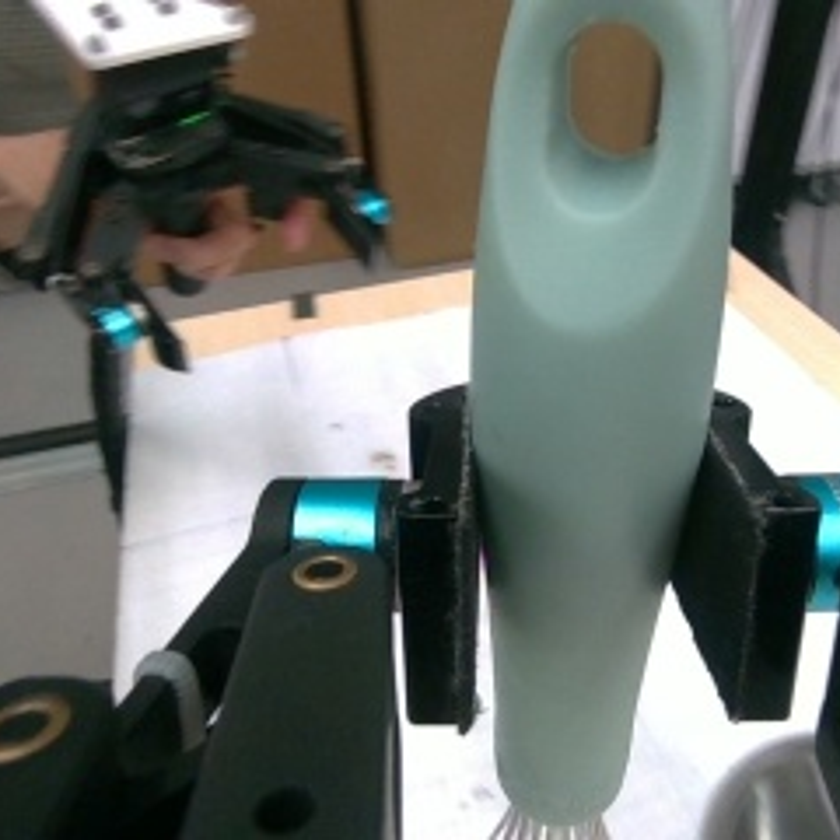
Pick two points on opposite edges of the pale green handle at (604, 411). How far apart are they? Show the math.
Physical size ≈ 2.5 cm
Endpoints: (471, 403), (705, 417)
Apparent size = √((705 - 471)² + (417 - 403)²) = 234 px
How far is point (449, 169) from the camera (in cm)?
196.4
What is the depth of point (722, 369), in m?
0.609
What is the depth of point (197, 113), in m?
0.314
